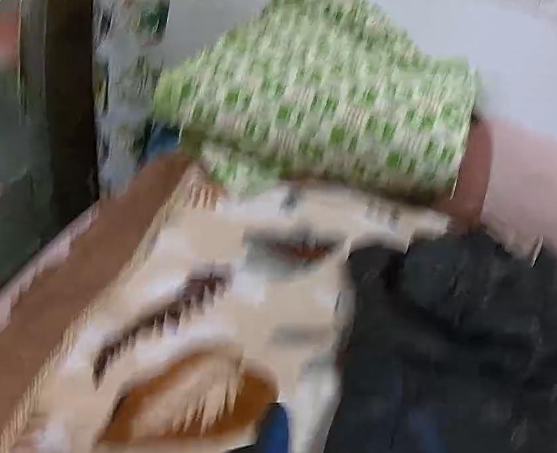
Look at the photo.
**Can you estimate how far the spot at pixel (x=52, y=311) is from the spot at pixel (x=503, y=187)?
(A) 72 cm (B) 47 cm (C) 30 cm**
(A) 72 cm

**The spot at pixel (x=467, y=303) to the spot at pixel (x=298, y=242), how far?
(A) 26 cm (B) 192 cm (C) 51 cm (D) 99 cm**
(A) 26 cm

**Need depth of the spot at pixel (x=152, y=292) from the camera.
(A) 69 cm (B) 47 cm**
(B) 47 cm

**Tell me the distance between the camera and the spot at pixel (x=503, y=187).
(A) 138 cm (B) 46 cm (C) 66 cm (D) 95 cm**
(C) 66 cm

